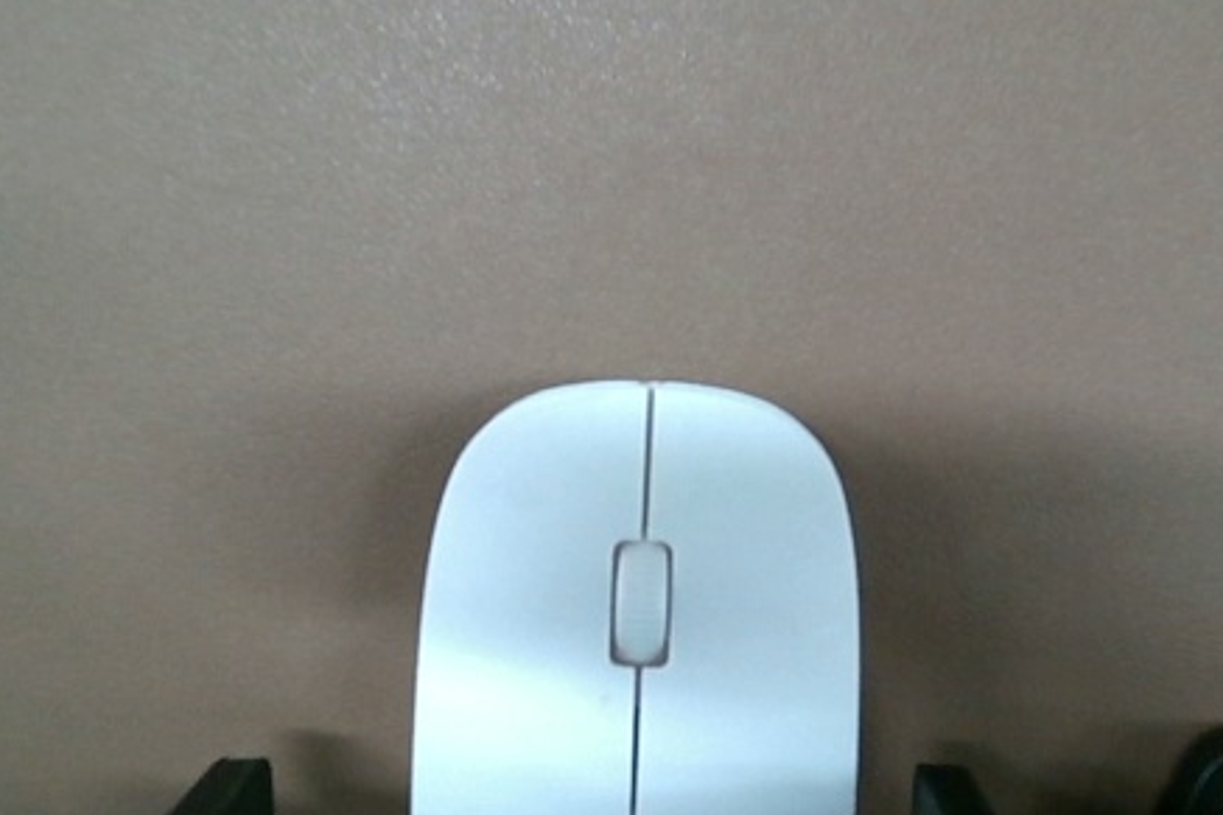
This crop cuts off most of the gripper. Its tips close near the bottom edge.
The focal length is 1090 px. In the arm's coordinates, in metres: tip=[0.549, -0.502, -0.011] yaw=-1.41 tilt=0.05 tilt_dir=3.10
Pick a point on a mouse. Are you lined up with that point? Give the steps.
Mouse: at (633, 676)
Going straight down, the gripper lands at: (595, 789)
Error right in the image ≈ 0.006 m
Error up in the image ≈ 0.026 m
Image right, in the arm's axes = (cos(yaw), sin(yaw)) = (cos(-1.41), sin(-1.41)) = (0.160, -0.987)
Image up, in the arm's axes = (-sin(yaw), cos(yaw)) = (0.987, 0.160)
Move = error right * image right + error up * image up = 0.006 * (0.160, -0.987) + 0.026 * (0.987, 0.160) = (0.027, -0.002) m
New position = tip + move = (0.549, -0.502) + (0.027, -0.002) = (0.576, -0.504) m
Length of the move = sqrt(0.027^2 + (-0.002)^2) = 0.027 m
Lined up (within 0.02 m)? 0.027 >= 0.02, so no
